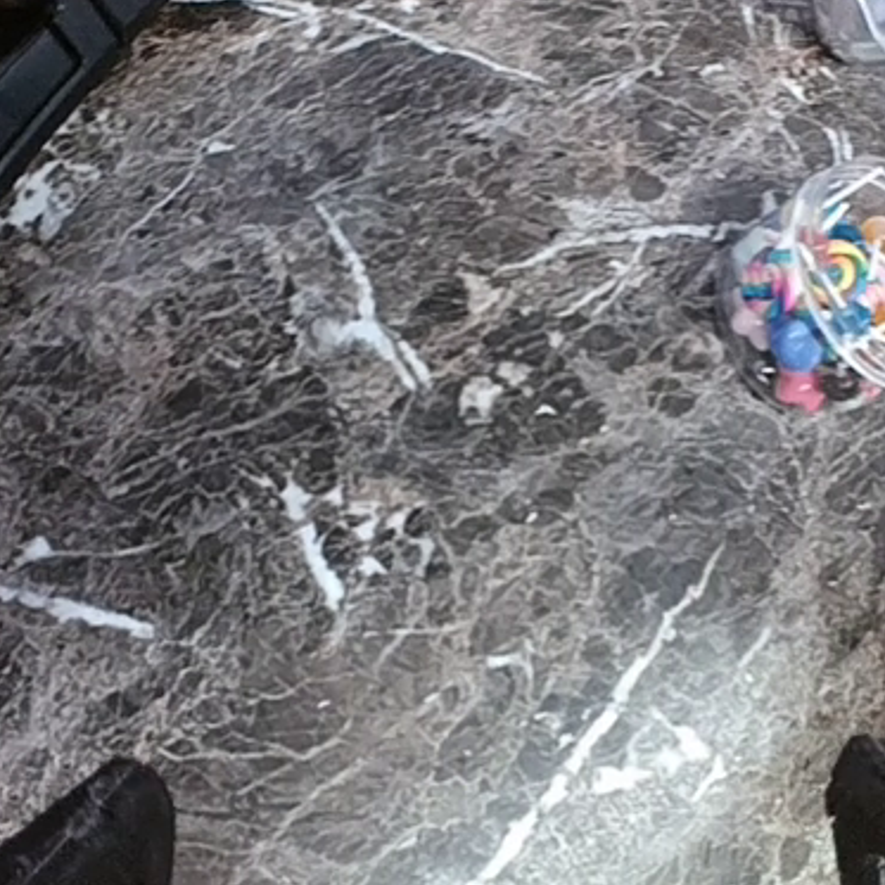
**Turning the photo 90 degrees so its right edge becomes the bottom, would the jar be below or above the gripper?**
below

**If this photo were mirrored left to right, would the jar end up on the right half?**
no

